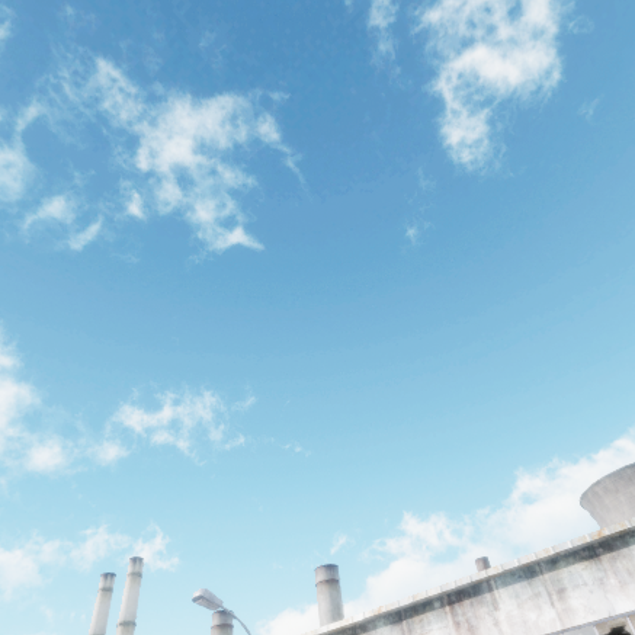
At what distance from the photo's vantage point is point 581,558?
12648 millimetres

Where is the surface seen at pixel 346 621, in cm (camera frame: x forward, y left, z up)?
(1596, -112, -1144)

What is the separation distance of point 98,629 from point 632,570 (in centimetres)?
7241

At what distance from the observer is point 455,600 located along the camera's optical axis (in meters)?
14.3

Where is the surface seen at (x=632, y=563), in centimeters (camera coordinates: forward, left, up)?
(1180, -891, -701)

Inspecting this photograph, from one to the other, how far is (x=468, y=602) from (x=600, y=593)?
13.3ft

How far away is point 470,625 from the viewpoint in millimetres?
13565

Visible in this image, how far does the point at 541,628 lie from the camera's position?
40.3 feet

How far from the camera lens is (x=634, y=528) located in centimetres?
1209

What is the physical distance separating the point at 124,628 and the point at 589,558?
64633 millimetres

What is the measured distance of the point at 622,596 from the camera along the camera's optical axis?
11.5 m

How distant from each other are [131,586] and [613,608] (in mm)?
66512

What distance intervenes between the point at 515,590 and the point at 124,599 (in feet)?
209

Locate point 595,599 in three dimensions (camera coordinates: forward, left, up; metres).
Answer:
(11.87, -7.94, -8.12)

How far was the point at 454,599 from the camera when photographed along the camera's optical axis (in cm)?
1434

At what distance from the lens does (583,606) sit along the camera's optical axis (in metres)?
11.9

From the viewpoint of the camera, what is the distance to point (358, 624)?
1604cm
